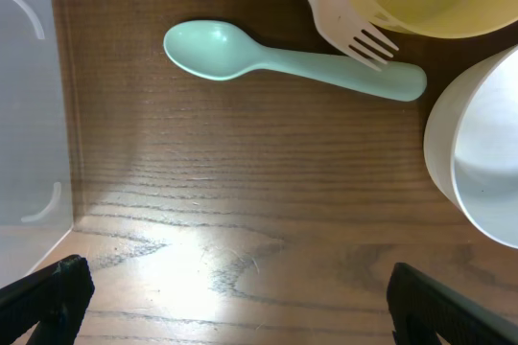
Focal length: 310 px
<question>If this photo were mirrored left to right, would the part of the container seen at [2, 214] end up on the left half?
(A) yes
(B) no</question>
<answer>(B) no</answer>
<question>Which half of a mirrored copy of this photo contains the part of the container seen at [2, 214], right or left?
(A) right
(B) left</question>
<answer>(A) right</answer>
